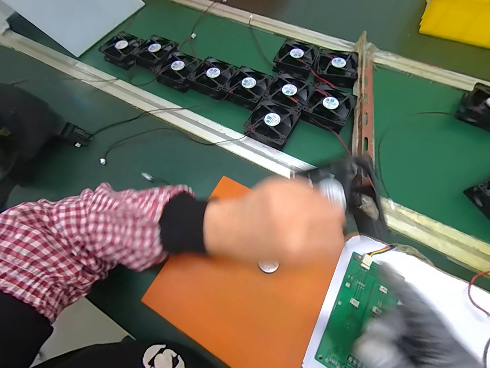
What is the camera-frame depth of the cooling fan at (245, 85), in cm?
42.1
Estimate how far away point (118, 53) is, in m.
0.472
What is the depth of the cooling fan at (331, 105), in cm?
39.6
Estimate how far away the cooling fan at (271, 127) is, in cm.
38.7
